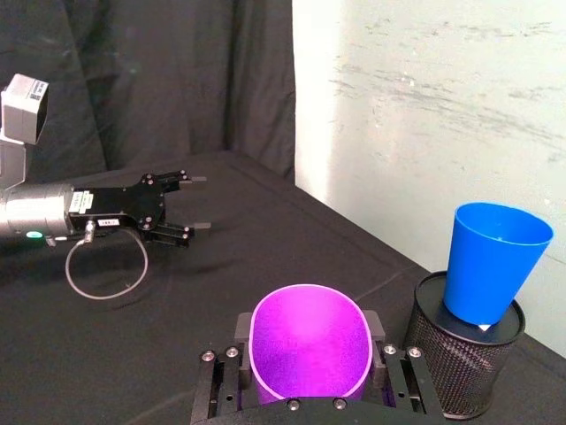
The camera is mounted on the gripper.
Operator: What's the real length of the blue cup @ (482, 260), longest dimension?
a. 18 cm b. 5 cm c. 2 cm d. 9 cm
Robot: d. 9 cm
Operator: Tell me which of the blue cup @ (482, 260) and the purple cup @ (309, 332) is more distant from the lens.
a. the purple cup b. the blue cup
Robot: b. the blue cup
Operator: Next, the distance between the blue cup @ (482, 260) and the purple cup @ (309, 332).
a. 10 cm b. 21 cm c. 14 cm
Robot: c. 14 cm
